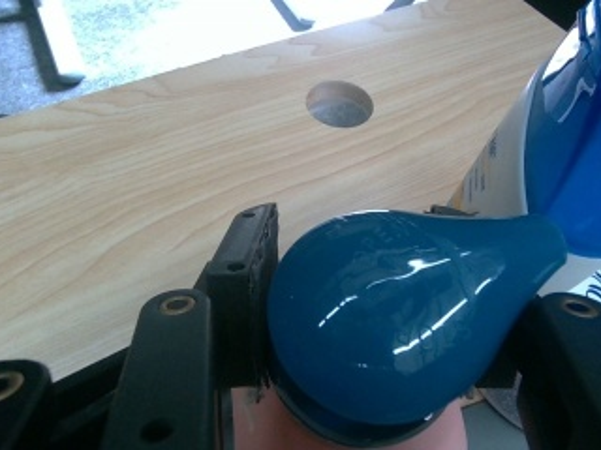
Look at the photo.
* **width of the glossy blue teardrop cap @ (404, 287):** 46 mm
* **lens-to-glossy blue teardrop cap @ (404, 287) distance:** 72 mm
